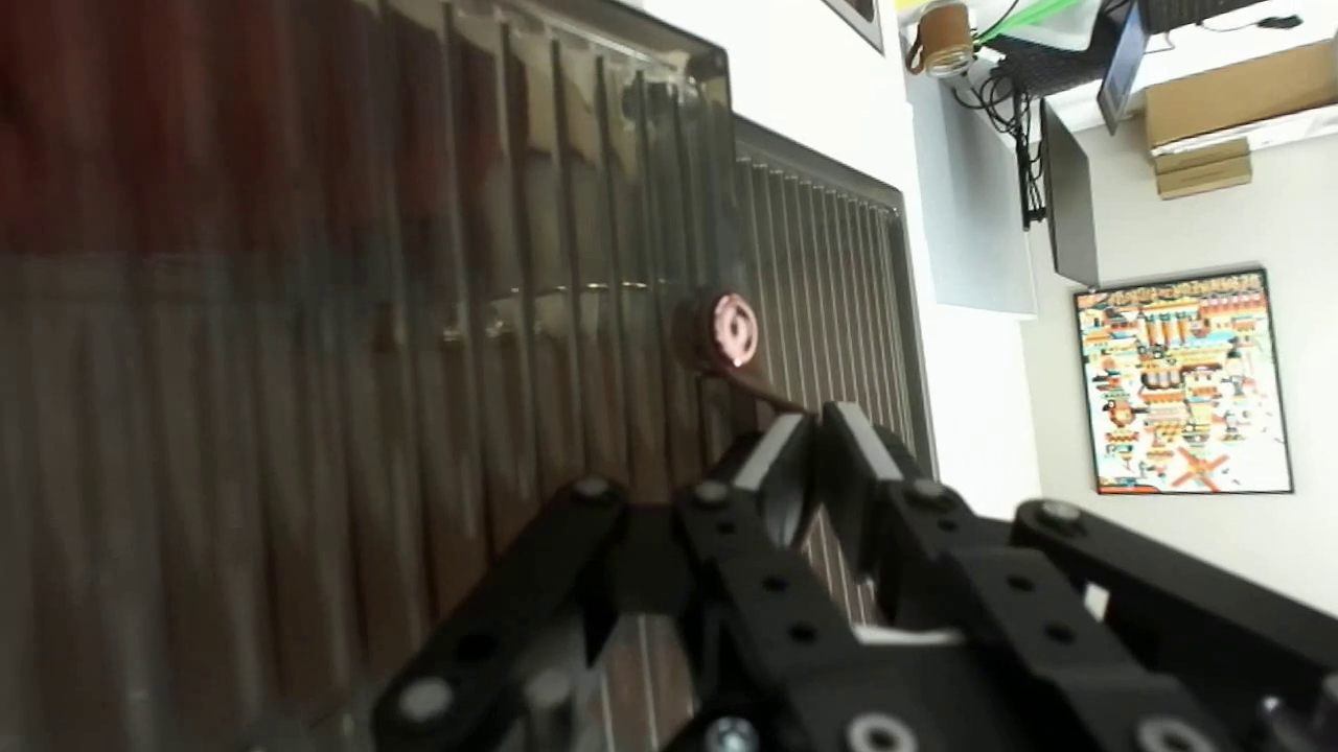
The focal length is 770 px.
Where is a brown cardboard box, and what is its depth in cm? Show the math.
Pixel: (1279, 85)
Edge pixels: (1235, 64), (1250, 122)
Apparent size = sqrt((1250 - 1235)**2 + (122 - 64)**2) = 60 px
Actual size ~ 15.3 cm
Depth = focal length * actual size / apparent size = 770 * 15.3 / 60 = 196.3 cm
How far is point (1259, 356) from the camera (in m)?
2.175
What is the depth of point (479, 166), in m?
0.150
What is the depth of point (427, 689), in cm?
8.5
